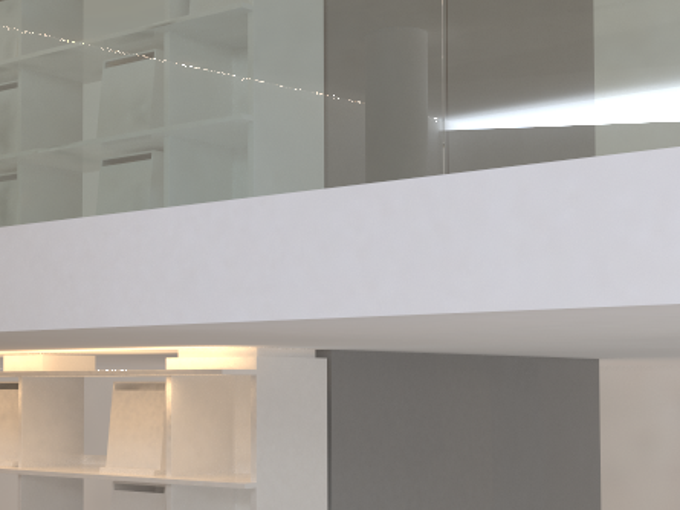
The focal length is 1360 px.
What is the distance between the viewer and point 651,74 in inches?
83.4

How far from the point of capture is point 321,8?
8.21 feet

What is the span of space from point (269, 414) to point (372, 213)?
1809 mm

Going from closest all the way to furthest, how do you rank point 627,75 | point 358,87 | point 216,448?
1. point 627,75
2. point 358,87
3. point 216,448

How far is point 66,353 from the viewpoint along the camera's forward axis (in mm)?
4676

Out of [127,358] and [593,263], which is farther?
[127,358]

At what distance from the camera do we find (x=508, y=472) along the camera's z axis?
16.7 feet

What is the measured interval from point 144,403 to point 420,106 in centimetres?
222

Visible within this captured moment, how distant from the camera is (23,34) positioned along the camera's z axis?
2996 mm

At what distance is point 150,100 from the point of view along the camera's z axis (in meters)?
2.75

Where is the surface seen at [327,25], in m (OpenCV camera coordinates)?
(-0.02, -0.42, 2.49)

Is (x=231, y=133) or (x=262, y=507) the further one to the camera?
(x=262, y=507)

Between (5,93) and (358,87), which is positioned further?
(5,93)

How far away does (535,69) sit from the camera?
223 cm

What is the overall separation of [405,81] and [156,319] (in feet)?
2.11

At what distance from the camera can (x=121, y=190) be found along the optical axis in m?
2.78

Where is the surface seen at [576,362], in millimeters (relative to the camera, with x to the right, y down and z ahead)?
(956, 440, 5582)

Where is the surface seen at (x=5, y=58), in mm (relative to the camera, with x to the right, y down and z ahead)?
(-754, -443, 3028)

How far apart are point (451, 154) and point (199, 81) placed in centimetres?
61

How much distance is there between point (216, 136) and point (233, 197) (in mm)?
130

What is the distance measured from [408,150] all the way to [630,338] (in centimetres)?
117

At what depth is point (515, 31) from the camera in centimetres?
226

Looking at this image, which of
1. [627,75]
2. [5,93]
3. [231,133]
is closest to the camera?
[627,75]
